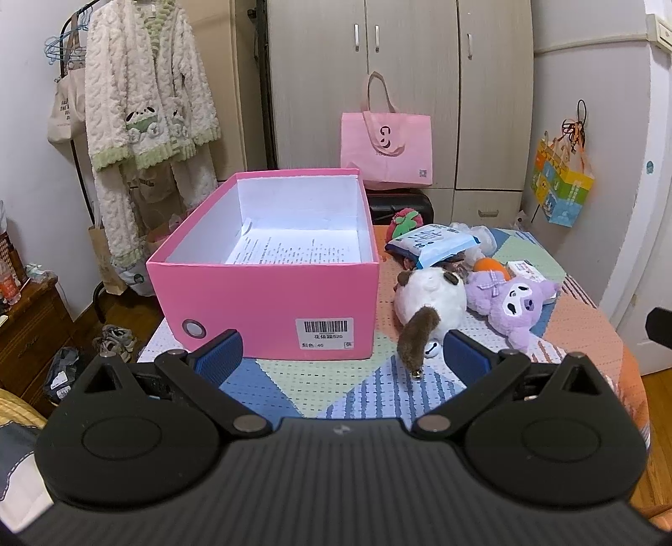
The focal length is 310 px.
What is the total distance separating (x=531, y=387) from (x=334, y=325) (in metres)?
0.195

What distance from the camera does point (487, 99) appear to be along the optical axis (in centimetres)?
100.6

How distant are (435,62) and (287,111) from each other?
0.580m

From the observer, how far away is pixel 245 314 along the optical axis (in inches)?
10.18

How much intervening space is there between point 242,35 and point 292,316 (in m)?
1.303

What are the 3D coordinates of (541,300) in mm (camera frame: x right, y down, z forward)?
(230, 47, 301)

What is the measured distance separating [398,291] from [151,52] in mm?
1059

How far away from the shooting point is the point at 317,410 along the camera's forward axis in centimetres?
23.9

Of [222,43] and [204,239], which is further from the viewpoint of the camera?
[222,43]

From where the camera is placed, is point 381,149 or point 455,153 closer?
point 381,149

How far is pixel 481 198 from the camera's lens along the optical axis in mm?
1220

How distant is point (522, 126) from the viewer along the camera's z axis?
1.051 meters

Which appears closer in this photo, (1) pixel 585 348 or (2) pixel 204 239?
(1) pixel 585 348

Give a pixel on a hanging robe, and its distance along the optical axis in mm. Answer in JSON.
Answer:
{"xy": [147, 118], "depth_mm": 772}

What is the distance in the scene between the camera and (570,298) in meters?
0.351

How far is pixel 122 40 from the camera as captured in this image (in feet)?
1.922

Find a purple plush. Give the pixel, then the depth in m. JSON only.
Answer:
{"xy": [510, 303], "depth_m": 0.301}

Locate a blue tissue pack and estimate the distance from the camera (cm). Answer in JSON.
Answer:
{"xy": [433, 244], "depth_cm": 36.2}

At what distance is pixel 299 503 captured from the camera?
0.119 feet

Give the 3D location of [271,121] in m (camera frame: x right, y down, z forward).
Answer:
(-0.254, -0.521, 1.082)

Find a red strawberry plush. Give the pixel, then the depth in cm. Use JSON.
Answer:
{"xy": [403, 221], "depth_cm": 46.7}

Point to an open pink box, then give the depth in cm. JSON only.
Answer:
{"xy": [269, 303], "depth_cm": 25.1}
